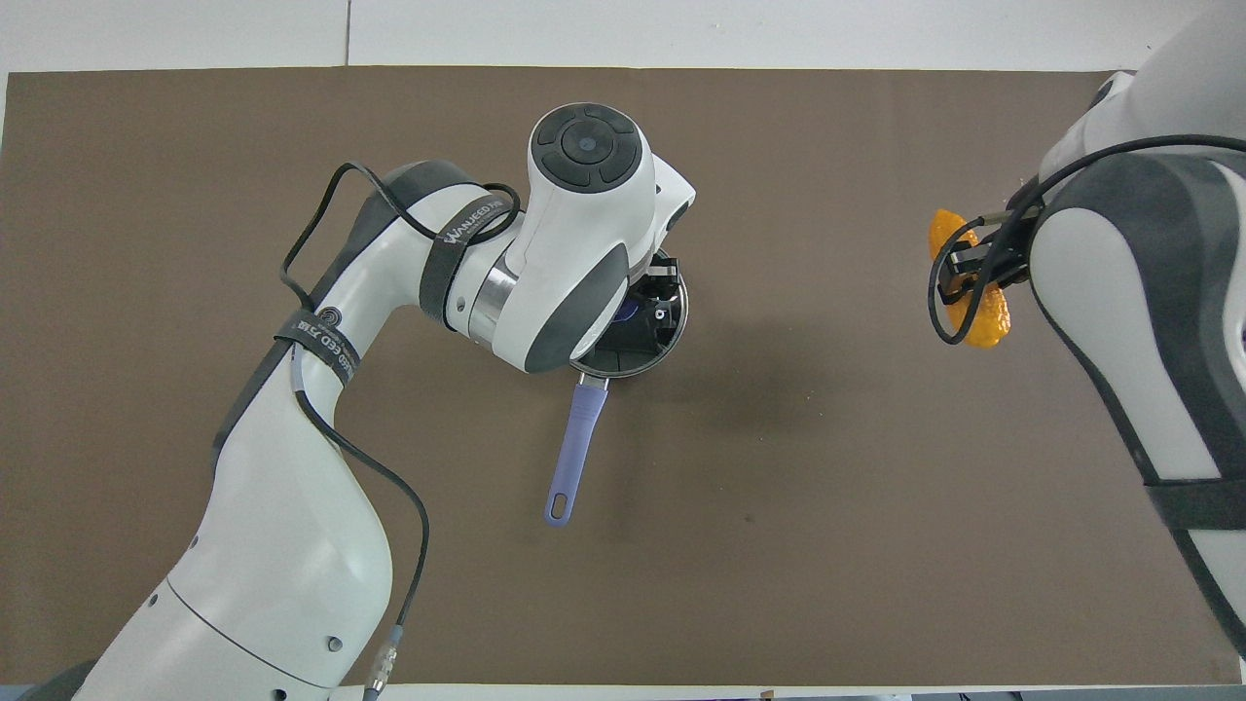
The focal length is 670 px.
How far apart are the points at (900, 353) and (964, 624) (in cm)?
33.9
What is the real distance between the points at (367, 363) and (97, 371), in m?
0.346
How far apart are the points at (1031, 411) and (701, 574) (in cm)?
46.7
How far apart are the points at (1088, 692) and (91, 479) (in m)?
1.265
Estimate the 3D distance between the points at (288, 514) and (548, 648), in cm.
54.8
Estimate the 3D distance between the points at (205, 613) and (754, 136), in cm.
79.0
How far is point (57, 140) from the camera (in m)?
0.891
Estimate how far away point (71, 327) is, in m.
0.863
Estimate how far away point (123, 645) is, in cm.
32.4
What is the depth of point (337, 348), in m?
0.421
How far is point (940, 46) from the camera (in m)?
0.906
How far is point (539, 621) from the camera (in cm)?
81.7
